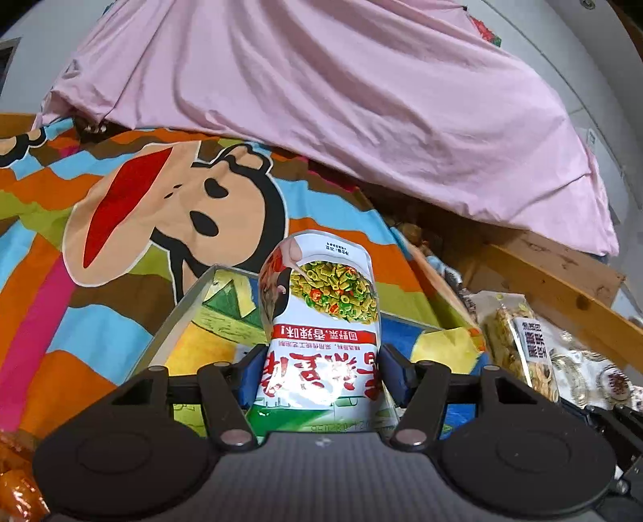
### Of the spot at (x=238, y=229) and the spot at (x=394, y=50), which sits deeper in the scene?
spot at (x=394, y=50)

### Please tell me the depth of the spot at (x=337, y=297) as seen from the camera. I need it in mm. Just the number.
158

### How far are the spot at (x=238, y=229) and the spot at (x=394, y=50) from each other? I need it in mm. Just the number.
540

